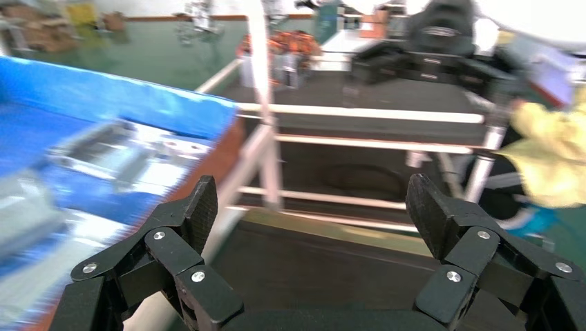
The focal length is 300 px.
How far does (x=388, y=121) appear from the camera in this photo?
1054mm

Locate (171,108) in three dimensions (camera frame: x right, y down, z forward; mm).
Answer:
(-180, -90, 443)

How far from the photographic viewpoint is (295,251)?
575mm

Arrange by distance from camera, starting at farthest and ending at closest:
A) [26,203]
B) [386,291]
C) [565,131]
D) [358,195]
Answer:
1. [358,195]
2. [565,131]
3. [386,291]
4. [26,203]

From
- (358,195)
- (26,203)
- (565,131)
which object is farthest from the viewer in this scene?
(358,195)

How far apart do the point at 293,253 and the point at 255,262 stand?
0.073m

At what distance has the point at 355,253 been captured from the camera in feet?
1.858

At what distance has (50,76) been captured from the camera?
1.630 feet

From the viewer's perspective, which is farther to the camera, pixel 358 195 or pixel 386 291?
pixel 358 195

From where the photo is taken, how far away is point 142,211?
0.352 metres

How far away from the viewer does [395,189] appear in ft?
4.780

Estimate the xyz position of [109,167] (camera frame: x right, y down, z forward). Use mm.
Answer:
(-251, -2, 408)

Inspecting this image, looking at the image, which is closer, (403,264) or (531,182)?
(403,264)

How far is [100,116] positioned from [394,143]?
869 millimetres

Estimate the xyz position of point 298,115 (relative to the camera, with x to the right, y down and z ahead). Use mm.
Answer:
(19, -200, 1119)

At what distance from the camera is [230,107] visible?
0.396 metres

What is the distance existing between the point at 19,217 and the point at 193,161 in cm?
19.7

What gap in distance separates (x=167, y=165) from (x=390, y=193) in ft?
3.955

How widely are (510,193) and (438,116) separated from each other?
451 millimetres

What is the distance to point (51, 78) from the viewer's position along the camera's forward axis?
0.500 metres

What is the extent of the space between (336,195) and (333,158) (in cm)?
29.7

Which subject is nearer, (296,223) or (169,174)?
(169,174)

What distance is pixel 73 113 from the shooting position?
0.525 meters
